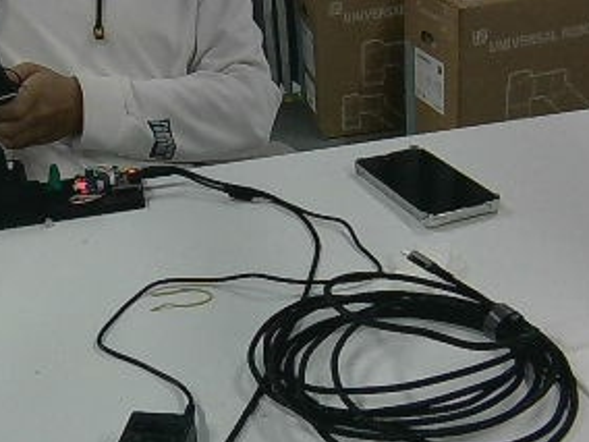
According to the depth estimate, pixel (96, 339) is 78.1 cm from the camera.
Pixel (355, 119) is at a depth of 307.4 cm.
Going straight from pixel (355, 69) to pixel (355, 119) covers 16.0 cm.
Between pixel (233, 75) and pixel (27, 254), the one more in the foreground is pixel (27, 254).
